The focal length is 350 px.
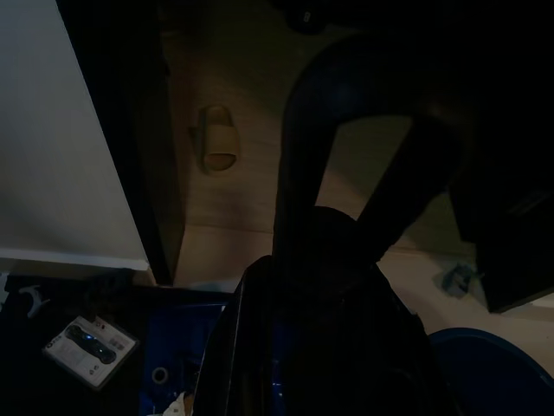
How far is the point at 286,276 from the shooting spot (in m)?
0.072

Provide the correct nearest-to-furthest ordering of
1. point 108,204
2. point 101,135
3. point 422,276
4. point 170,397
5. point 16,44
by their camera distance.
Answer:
point 16,44 < point 101,135 < point 108,204 < point 170,397 < point 422,276

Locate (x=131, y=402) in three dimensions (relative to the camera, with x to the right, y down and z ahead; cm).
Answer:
(-25.1, 33.6, 59.3)

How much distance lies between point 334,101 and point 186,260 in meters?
0.727

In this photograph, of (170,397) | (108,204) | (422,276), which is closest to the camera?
(108,204)

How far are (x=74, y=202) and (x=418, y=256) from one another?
28.69 inches

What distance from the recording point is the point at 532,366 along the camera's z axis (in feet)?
1.579

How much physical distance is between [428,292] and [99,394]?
27.11 inches

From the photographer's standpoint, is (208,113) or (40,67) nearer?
(40,67)

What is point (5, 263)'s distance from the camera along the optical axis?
62.7cm

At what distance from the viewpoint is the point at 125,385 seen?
60.4 cm

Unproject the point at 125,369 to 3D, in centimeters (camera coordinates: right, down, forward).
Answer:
(-27.1, 29.1, 61.6)

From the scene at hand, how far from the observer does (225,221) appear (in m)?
0.814

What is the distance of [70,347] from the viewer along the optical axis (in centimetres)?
61.1

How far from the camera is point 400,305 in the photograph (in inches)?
3.63

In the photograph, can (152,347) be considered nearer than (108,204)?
No

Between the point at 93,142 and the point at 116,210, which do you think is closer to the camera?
the point at 93,142

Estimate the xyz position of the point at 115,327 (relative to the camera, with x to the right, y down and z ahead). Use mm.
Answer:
(-302, 227, 647)

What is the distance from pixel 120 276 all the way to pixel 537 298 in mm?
821

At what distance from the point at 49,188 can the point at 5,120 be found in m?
0.117

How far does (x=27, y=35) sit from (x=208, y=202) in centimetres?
56.9

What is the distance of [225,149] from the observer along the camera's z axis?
85.7cm

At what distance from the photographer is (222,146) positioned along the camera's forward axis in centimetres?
85.9
